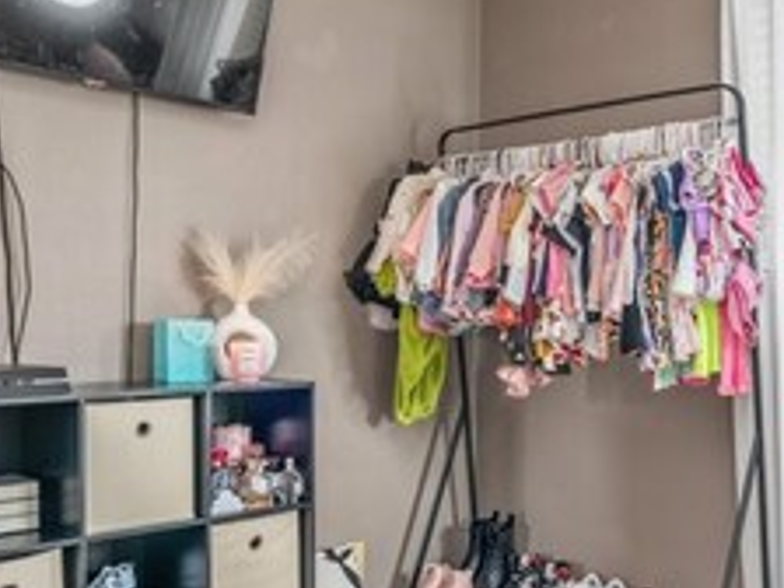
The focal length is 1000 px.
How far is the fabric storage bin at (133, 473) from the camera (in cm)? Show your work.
Endpoints: (139, 397), (139, 528)
True size ≈ 30.5 cm
Apparent size = 528 - 397 = 131 px
Distance = focal length · true size / apparent size = 1000 · 30.5 / 131 = 232.8 cm
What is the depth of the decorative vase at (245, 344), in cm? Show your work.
Endpoints: (241, 304), (241, 383)
True size ≈ 20.9 cm
Apparent size = 383 - 304 = 79 px
Distance = focal length · true size / apparent size = 1000 · 20.9 / 79 = 264.6 cm
